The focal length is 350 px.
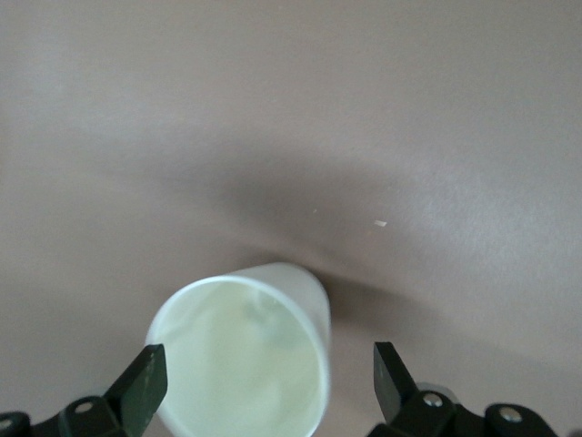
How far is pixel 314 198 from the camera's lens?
0.696 feet

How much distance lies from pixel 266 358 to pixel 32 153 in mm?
222

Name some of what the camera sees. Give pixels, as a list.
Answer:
- cup (244, 356)

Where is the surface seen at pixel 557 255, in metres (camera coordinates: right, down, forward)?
(0.141, 0.019, 0.186)

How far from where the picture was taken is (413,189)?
200mm

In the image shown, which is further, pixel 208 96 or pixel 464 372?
pixel 208 96

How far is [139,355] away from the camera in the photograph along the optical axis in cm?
13.6

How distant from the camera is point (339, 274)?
0.211 metres

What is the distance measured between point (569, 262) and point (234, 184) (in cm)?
19.3

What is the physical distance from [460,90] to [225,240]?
0.163 meters

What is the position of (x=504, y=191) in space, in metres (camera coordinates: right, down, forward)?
(0.115, -0.015, 0.190)

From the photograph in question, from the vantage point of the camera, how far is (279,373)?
0.654ft

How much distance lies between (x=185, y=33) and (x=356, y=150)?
0.439 ft

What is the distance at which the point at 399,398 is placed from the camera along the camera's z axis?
0.113m

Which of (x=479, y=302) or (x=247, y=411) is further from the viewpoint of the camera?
(x=479, y=302)

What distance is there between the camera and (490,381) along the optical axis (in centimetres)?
19.5

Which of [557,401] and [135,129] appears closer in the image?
[557,401]

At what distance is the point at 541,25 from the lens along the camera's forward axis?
184 mm
